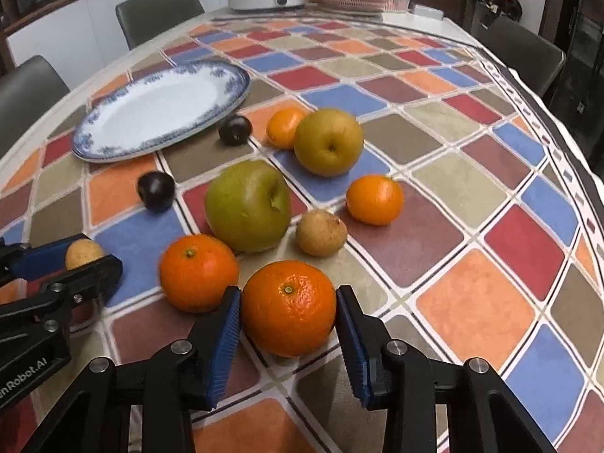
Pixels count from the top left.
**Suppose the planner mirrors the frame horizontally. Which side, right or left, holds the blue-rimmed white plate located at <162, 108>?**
right

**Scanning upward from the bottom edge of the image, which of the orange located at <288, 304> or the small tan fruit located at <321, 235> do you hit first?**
the orange

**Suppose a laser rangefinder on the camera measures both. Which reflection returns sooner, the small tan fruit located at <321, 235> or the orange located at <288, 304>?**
the orange

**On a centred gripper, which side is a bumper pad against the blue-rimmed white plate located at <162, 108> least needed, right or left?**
right

